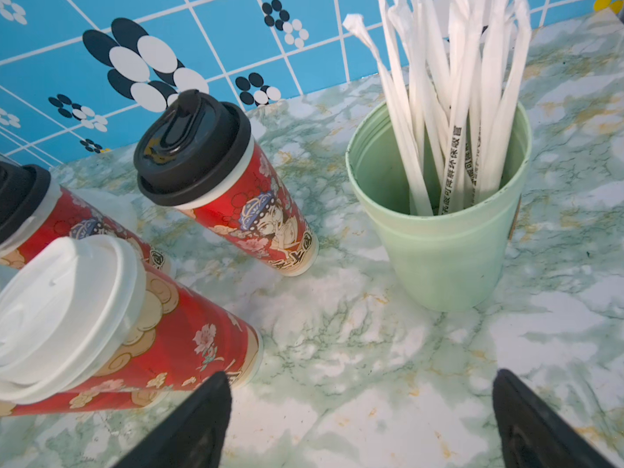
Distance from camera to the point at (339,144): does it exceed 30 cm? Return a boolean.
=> True
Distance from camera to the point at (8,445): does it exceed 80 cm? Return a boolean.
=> False
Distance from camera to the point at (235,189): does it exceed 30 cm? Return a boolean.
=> False
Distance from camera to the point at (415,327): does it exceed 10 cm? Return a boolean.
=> True
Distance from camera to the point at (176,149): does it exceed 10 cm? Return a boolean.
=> True
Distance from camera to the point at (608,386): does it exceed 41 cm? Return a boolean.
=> False
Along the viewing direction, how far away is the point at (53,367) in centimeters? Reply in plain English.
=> I'd estimate 16.9 cm.
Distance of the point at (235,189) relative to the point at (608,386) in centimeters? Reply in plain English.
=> About 30.2 cm.
